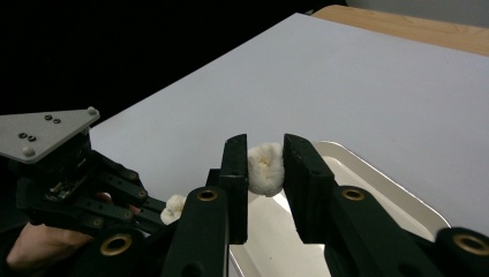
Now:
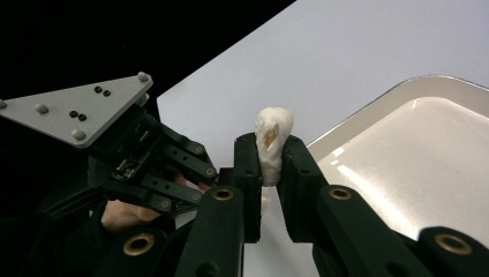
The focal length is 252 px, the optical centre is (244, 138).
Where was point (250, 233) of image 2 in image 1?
on the gripper
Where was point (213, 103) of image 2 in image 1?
[150, 142]
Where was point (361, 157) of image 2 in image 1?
[276, 205]
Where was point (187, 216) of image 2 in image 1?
hidden
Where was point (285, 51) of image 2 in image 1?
[220, 97]
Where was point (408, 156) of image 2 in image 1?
hidden
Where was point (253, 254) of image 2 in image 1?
out of view
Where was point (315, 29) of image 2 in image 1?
[246, 81]
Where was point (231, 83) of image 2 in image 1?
[168, 123]
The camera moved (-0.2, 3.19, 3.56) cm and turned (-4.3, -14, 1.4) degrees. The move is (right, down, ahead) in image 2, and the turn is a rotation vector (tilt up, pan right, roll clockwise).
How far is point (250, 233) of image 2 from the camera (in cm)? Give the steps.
In image 1: it moves with the camera, so can't triangulate
Estimated depth ≈ 8.2 cm
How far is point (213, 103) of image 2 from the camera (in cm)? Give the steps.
In image 1: (150, 142)
Lens distortion: small
Corrected for the turn = (150, 142) rotated by (4.3, 14, -1.4) degrees = (215, 125)
Parallax in y = 125 - 103 = 22 px
Pixels from centre = 125 - 138 = -13 px
Depth = (focal length × move down - pixels from centre × move ahead) / parallax = (252 × 3.19 - (-13) × 3.56) / 22 = (803.88 - (-46.28)) / 22 = 850.16 / 22 = 38.6 cm
